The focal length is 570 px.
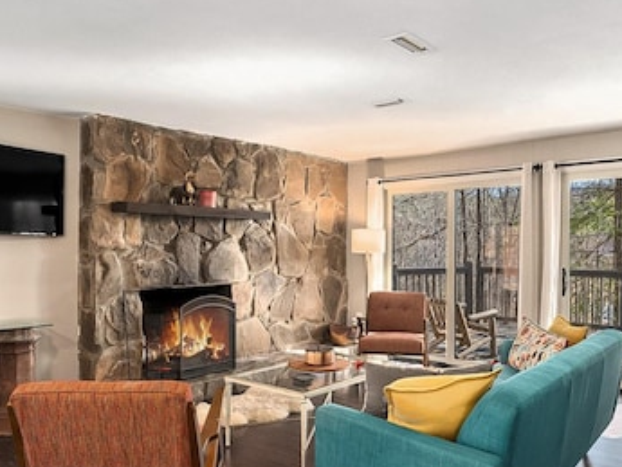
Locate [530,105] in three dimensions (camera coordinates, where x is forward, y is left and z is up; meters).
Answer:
(4.38, -1.70, 0.99)

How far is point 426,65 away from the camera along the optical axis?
343 cm

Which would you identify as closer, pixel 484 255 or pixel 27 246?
pixel 27 246

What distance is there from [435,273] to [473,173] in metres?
1.25

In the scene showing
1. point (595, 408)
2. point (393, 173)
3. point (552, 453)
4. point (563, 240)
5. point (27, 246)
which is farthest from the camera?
point (393, 173)

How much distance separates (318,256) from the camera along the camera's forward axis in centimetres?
683

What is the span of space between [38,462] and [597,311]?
5.06 metres

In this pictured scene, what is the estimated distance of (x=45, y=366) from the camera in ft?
15.2

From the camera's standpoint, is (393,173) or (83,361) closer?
(83,361)

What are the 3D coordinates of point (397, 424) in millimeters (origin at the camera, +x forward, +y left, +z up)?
(2382, -367, -810)

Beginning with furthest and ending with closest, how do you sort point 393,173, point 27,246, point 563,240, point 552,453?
point 393,173 → point 563,240 → point 27,246 → point 552,453

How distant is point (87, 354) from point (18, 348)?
0.66m

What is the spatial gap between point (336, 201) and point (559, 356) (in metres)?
4.53

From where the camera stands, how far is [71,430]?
2023mm

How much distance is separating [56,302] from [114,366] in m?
0.72

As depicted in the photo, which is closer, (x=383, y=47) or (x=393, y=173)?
(x=383, y=47)

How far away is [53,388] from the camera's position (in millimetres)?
2031

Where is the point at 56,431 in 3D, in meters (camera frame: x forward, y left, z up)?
(2.03, 0.91, -0.71)

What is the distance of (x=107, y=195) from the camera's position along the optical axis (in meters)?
4.75

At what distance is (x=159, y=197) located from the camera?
16.9 feet

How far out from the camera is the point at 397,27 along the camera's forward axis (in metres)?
2.85

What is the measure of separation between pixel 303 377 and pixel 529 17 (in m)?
2.61

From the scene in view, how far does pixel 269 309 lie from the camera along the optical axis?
6.16 m
